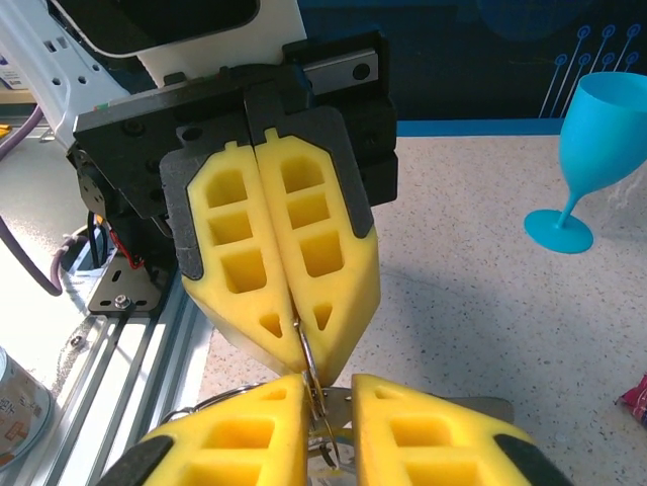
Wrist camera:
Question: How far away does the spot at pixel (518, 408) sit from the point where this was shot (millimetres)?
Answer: 310 mm.

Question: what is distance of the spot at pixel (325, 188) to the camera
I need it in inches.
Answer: 4.1 in.

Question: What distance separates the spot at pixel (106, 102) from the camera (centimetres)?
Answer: 33.0 cm.

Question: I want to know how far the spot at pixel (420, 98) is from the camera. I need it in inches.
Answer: 25.8 in.

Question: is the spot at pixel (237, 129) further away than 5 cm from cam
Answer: Yes.

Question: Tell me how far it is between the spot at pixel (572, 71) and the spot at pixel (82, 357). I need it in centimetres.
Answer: 76.9 cm.

